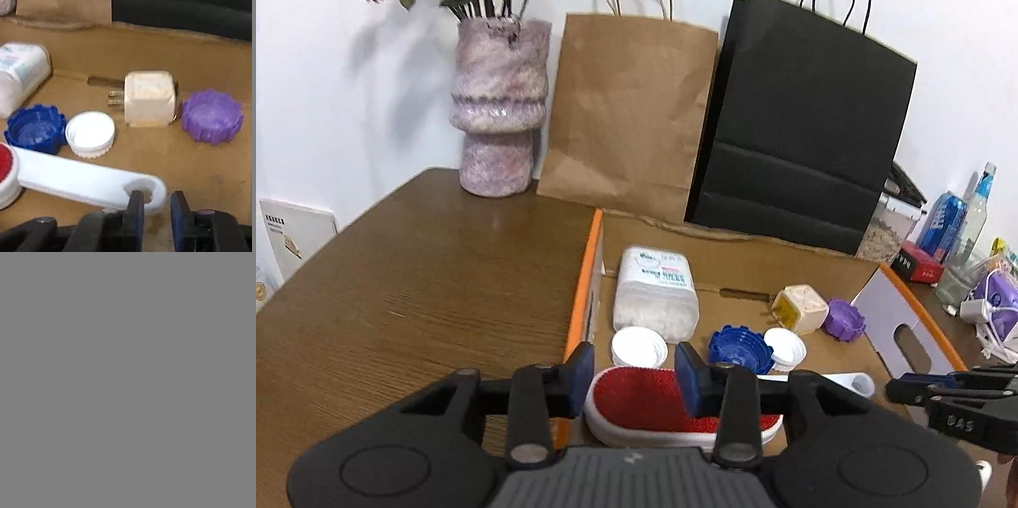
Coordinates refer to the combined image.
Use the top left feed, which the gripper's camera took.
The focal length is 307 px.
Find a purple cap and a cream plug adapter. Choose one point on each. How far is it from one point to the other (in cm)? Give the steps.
Purple cap: pixel (212, 121), depth ≈ 25.4 cm
Cream plug adapter: pixel (150, 97), depth ≈ 25.6 cm
Gap across the image ≈ 5.6 cm
Depth gap = 25.6 - 25.4 = 0.2 cm
Distance = √(gap across the image² + depth gap²) = √(5.6² + 0.2²) = 5.6 cm
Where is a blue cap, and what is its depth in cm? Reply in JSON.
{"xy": [35, 129], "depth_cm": 24.4}
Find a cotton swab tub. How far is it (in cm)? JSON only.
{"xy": [6, 80], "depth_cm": 26.2}
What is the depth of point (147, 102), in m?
0.26
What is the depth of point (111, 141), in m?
0.24
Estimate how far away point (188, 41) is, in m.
0.27
